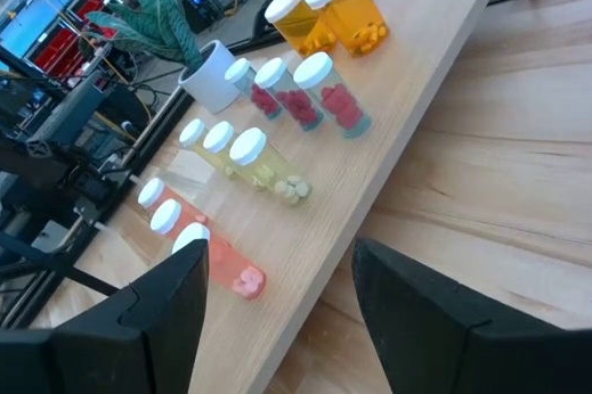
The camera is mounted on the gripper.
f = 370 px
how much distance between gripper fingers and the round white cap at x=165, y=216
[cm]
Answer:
16.9 centimeters
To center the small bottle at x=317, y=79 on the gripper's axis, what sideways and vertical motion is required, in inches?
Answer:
right by 1.4 inches, up by 1.6 inches
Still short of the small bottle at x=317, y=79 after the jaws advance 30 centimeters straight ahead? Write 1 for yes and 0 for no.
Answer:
0
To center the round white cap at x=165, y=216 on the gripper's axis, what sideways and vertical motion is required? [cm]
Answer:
left by 6.8 centimeters, down by 5.4 centimeters
